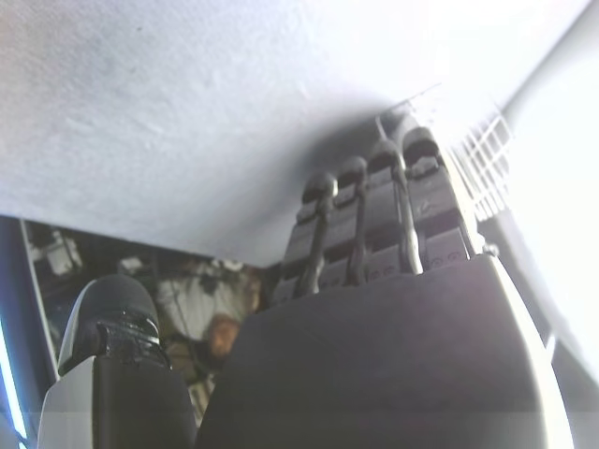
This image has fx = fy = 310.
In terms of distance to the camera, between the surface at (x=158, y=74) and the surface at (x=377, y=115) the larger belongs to the surface at (x=377, y=115).
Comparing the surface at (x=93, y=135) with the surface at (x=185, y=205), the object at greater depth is the surface at (x=185, y=205).
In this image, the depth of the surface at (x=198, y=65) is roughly 8.2 inches.
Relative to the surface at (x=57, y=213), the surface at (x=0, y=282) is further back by 6.4 inches.
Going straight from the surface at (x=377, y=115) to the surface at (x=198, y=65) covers 8.8 inches.
